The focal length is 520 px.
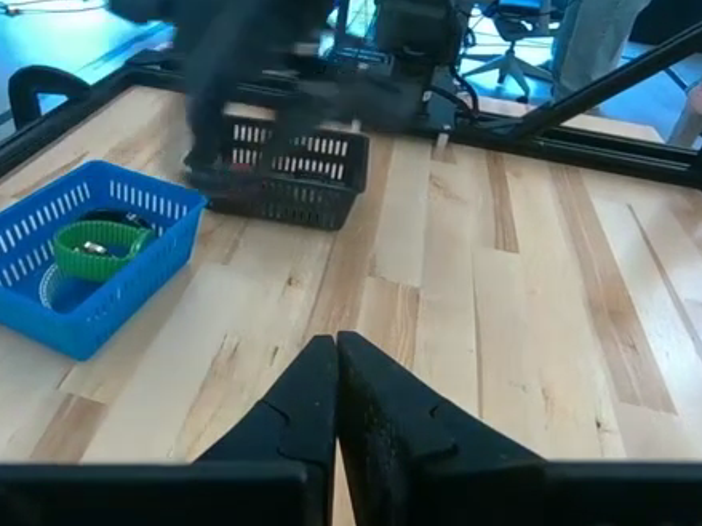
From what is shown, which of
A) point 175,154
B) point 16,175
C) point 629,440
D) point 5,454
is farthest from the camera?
point 175,154

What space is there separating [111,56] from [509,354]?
333.3cm

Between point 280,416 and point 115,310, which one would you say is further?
point 115,310

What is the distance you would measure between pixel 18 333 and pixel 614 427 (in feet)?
1.299

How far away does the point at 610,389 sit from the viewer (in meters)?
0.378

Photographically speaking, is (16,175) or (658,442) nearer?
(658,442)

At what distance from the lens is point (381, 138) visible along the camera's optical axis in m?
0.641

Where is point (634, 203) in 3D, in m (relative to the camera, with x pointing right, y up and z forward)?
(0.307, 0.065, 0.603)

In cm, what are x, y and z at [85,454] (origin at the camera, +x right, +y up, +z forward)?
(-14.6, -10.6, 26.9)

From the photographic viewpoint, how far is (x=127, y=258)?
333 mm

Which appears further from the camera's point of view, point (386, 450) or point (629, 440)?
point (629, 440)

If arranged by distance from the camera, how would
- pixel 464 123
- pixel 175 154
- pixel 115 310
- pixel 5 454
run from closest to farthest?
pixel 5 454 < pixel 115 310 < pixel 175 154 < pixel 464 123

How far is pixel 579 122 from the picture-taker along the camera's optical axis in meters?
0.757

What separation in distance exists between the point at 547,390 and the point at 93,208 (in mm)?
369

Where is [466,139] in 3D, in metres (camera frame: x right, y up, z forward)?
(0.140, 0.152, 0.660)

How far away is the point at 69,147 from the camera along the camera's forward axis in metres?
0.517

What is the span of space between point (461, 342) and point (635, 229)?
283 millimetres

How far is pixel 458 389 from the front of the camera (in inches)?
13.94

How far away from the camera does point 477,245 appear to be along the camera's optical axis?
49.3 centimetres

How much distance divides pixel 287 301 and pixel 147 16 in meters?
0.213

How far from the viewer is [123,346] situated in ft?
1.085

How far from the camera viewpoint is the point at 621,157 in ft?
2.172

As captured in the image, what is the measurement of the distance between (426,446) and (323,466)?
0.013 m
